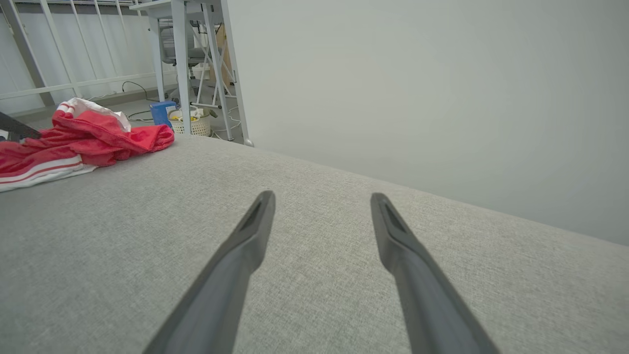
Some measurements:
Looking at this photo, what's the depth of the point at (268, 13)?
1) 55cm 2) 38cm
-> 1)
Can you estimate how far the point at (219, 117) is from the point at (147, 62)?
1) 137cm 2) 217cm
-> 1)
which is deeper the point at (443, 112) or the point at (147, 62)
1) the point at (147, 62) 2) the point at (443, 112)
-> 1)
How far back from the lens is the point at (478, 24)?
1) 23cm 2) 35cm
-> 2)
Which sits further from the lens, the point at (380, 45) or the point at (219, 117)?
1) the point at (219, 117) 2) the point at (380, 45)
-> 1)
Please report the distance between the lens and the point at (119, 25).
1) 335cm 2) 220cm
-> 2)
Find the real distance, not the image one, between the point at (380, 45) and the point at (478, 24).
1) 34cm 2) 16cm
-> 2)
